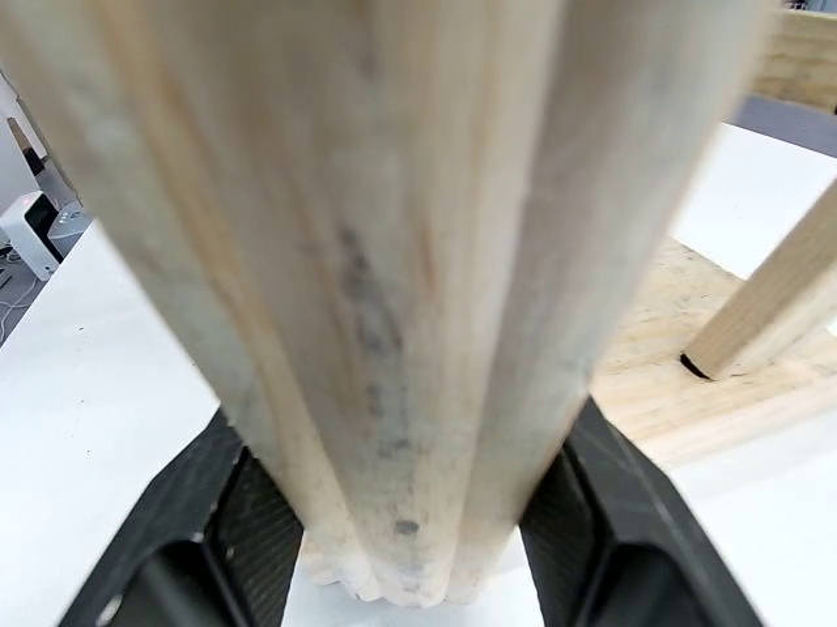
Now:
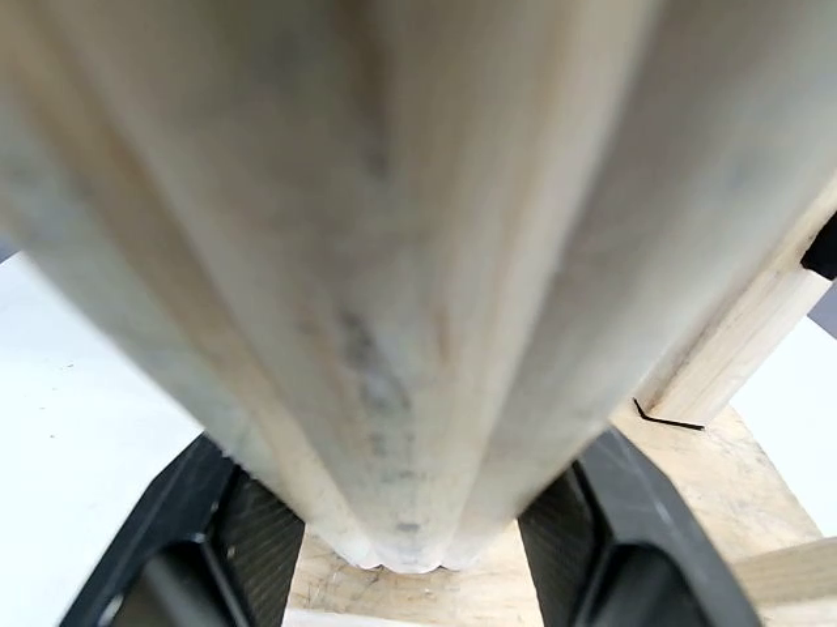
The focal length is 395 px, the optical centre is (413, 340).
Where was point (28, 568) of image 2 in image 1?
[104, 535]
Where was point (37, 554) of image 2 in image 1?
[107, 524]
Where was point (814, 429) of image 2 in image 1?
[728, 212]
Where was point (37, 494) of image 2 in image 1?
[93, 489]
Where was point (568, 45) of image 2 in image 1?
out of view
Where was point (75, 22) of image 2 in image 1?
out of view
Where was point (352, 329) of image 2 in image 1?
moved
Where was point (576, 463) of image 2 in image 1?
on the gripper
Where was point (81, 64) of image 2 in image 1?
out of view
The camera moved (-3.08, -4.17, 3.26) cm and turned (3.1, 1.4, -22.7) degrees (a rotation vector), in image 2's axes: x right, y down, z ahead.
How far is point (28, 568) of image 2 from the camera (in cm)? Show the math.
In image 1: (104, 535)
Lens distortion: too large to triangulate
Depth by eye ≈ 12.7 cm
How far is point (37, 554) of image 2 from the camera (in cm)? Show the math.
In image 1: (107, 524)
Lens distortion: small
With the camera's turn undone = (107, 524) rotated by (-3.1, -1.4, 22.7) degrees = (32, 413)
Parallax in y = 413 − 554 = -141 px
Pixels from centre = 413 − 340 = 73 px
Depth = (focal length × move down − pixels from centre × move ahead) / parallax = (395 × (-4.17) − 73 × 3.26) / (-141) = (-1647.15 − 237.98) / (-141) = -1885.13 / (-141) = 13.4 cm
